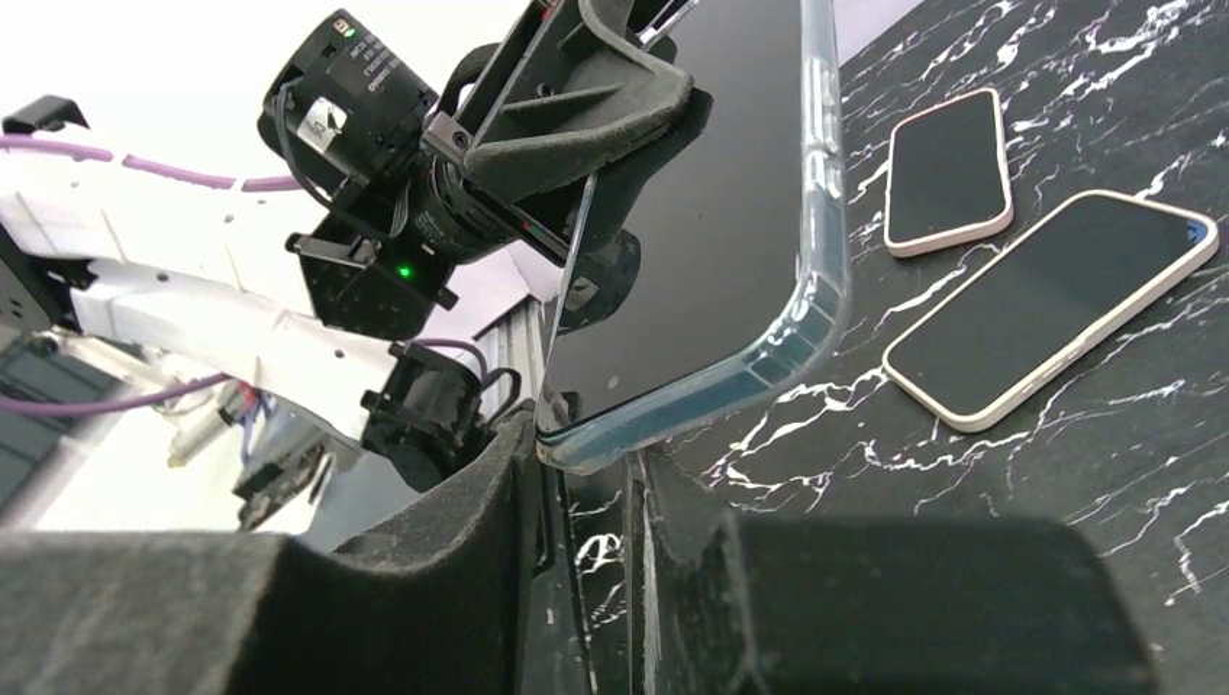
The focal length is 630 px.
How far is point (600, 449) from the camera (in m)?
0.116
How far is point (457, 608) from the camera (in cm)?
6.9
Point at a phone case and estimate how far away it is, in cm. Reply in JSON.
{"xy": [965, 420], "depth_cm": 30.6}
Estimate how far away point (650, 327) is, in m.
0.113
